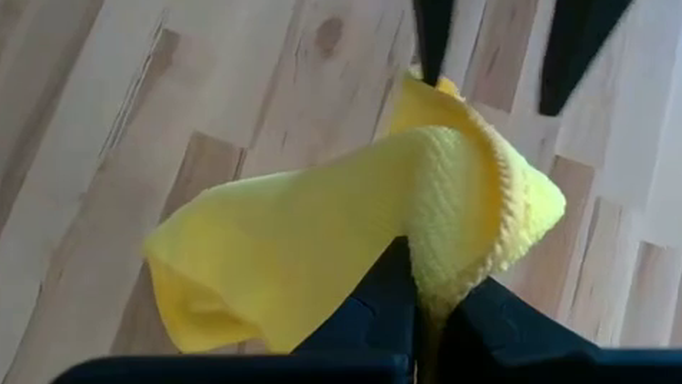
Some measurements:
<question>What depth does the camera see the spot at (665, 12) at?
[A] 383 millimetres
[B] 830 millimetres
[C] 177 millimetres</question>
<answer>A</answer>
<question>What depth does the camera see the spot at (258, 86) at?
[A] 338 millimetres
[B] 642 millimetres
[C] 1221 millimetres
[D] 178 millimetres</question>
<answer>A</answer>
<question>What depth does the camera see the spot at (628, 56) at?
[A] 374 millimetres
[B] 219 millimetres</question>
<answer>A</answer>
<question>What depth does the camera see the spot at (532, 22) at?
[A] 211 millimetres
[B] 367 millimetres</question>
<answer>B</answer>
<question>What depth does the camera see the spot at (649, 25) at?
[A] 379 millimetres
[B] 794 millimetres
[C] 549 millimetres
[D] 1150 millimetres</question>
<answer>A</answer>
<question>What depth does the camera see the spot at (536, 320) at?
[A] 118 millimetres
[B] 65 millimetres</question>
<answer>B</answer>
